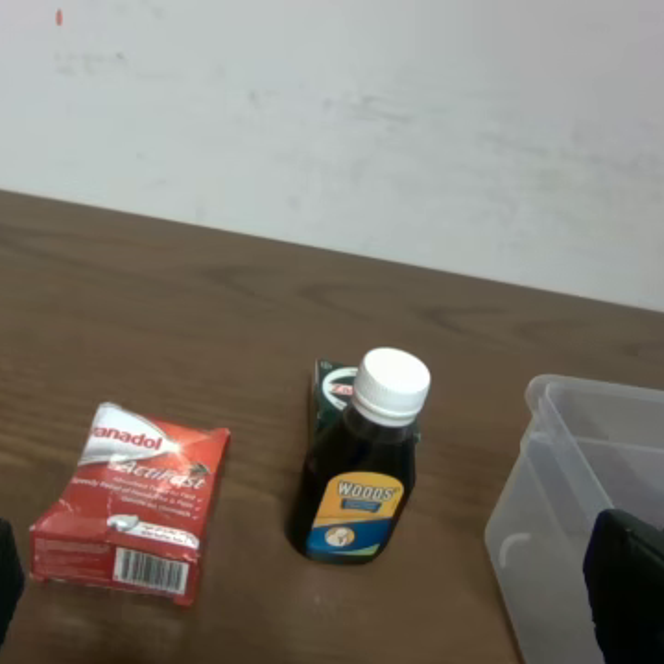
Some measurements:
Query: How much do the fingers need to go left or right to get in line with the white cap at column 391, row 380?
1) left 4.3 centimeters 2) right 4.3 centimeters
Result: 2)
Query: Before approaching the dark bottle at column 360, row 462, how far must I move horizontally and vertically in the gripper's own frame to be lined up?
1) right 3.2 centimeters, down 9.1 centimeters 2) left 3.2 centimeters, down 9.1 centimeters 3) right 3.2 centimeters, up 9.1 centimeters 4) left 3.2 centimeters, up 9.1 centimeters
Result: 1)
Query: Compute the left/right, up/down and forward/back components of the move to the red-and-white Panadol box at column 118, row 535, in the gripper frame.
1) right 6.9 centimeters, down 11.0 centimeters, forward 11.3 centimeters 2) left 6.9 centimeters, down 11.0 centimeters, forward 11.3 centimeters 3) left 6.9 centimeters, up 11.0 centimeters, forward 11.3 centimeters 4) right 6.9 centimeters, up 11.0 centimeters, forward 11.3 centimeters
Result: 2)
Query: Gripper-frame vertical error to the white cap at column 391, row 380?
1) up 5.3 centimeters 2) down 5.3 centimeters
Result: 2)
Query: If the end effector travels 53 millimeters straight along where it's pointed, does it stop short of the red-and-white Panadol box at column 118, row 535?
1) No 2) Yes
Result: 2)
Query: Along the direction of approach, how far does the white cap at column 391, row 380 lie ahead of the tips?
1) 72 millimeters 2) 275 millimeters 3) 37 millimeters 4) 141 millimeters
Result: 4)
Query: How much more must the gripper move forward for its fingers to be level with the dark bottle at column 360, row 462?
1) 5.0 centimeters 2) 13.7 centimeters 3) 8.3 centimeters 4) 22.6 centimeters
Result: 2)
